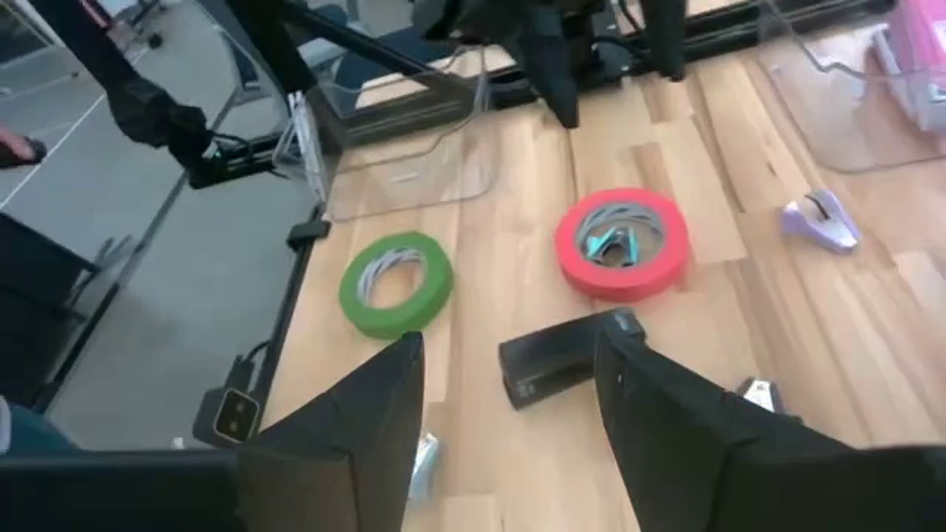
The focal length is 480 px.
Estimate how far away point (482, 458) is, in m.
0.383
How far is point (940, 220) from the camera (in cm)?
38.1
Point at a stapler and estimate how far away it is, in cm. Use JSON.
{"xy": [569, 359], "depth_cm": 36.7}
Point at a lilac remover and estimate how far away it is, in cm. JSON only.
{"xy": [821, 220], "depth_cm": 39.9}
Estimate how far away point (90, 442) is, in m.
1.691
